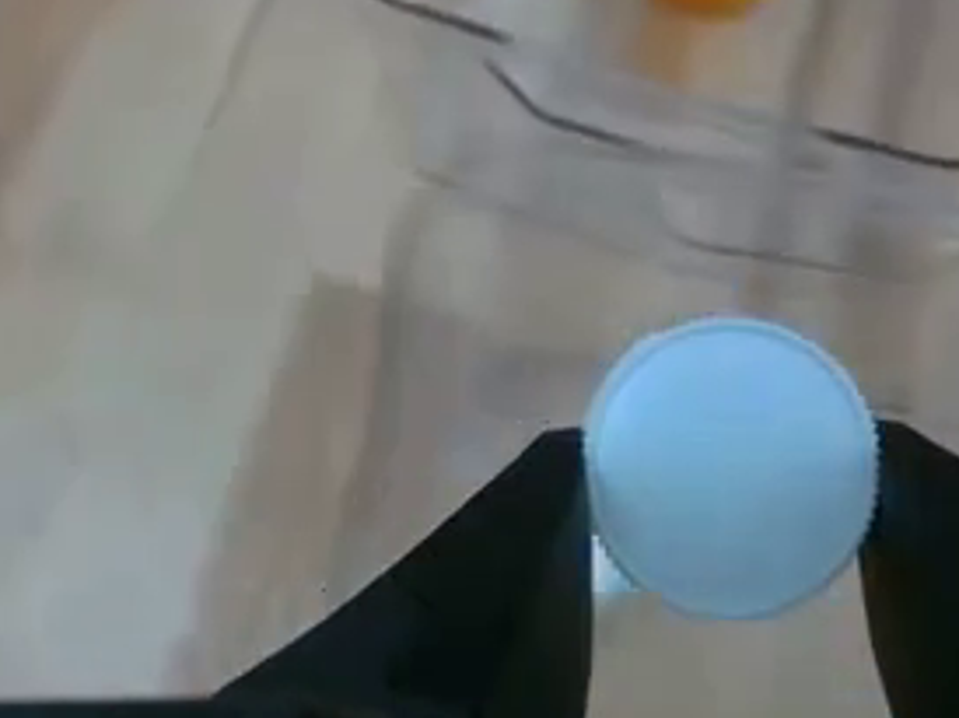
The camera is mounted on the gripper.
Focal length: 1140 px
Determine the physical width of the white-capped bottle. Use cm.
2.5 centimeters
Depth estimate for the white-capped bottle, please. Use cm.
9.7 centimeters
